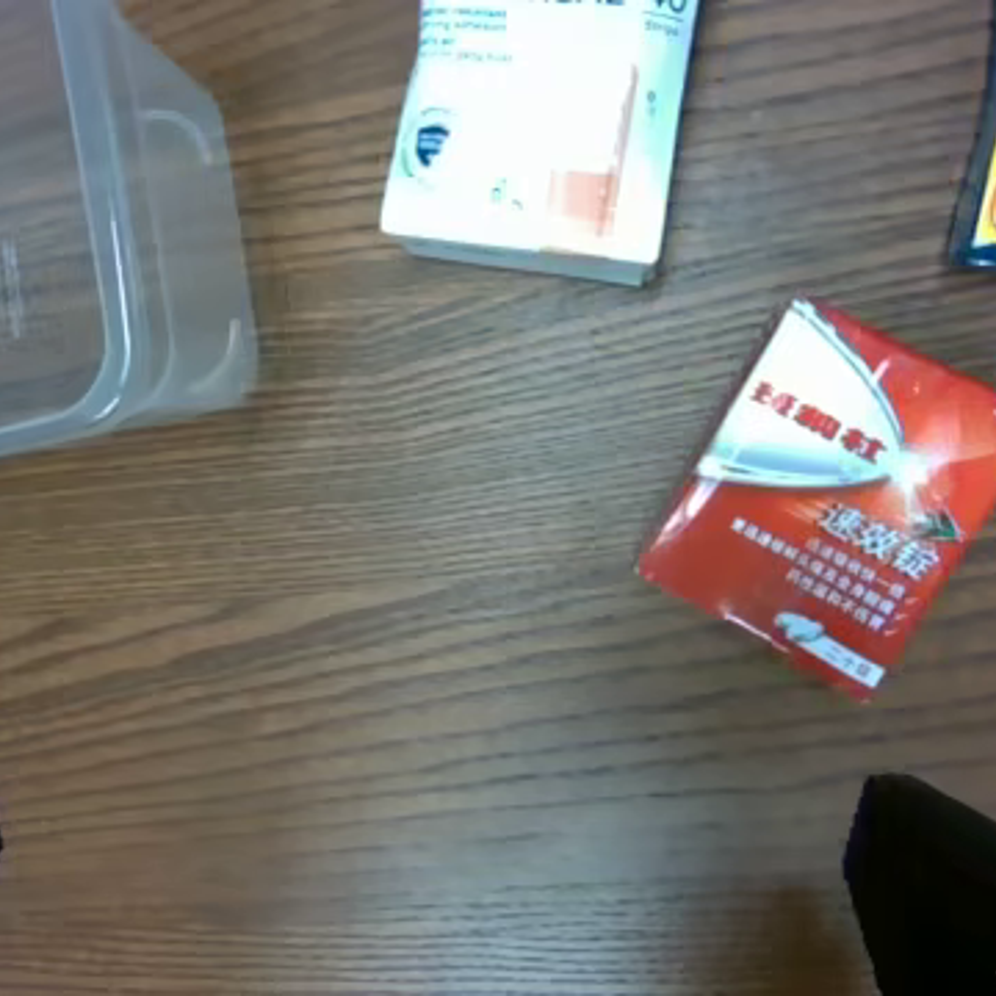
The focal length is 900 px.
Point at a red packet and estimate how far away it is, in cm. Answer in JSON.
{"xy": [870, 452], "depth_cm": 23.4}
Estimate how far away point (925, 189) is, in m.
0.253
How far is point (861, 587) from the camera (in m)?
0.239
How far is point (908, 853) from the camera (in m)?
0.083
